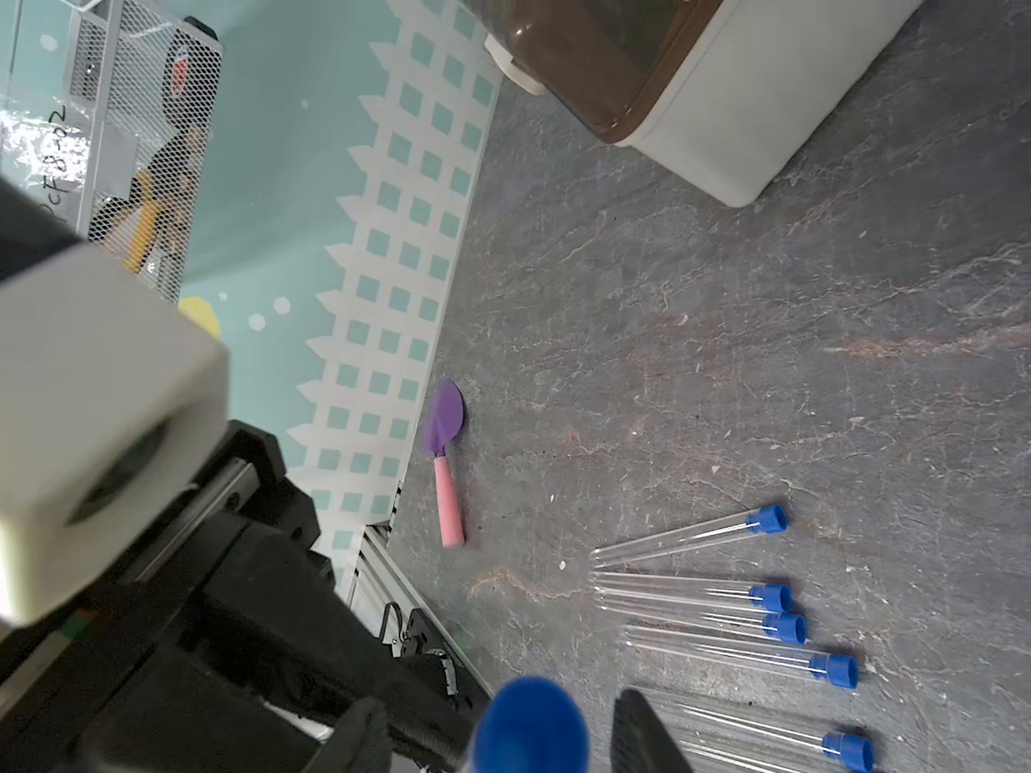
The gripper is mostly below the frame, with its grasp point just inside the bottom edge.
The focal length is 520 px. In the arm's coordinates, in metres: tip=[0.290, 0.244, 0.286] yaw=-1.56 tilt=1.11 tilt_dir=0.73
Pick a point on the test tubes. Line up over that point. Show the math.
Test tubes: pixel (671, 536)
Spot straight below the gripper: (940, 660)
Gap right in the image ≈ -0.145 m
Gap up in the image ≈ 0.071 m
Image right, in the arm's axes = (cos(yaw), sin(yaw)) = (cos(-1.56), sin(-1.56)) = (0.011, -1.000)
Image up, in the arm's axes = (-sin(yaw), cos(yaw)) = (1.000, 0.011)
Move = gap right × image right + gap up × image up = -0.145 × (0.011, -1.000) + 0.071 × (1.000, 0.011) = (0.069, 0.146) m
Goal = tip + move = (0.290, 0.244) + (0.069, 0.146) = (0.359, 0.390) m
Length of the move = √(0.069² + 0.146²) = 0.161 m
Lined up before the move (within 0.02 m)? 0.161 ≥ 0.02, so no
